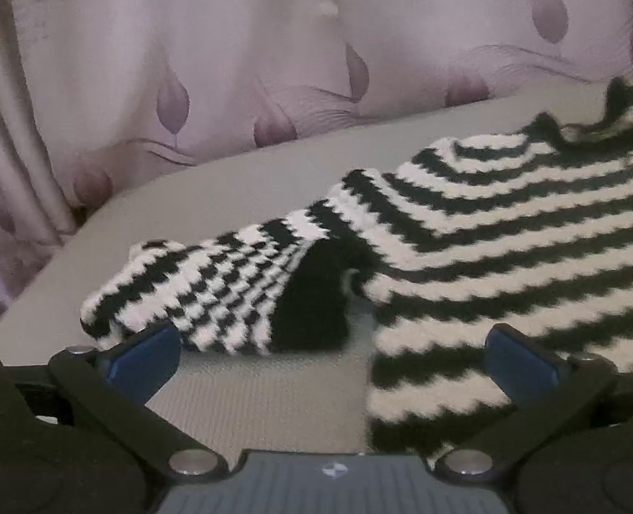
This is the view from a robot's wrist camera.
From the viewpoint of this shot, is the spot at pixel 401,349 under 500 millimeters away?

Yes.

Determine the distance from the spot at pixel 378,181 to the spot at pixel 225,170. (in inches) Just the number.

9.9

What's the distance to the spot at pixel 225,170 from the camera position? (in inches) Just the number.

22.1

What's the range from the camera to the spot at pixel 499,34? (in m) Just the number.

0.495

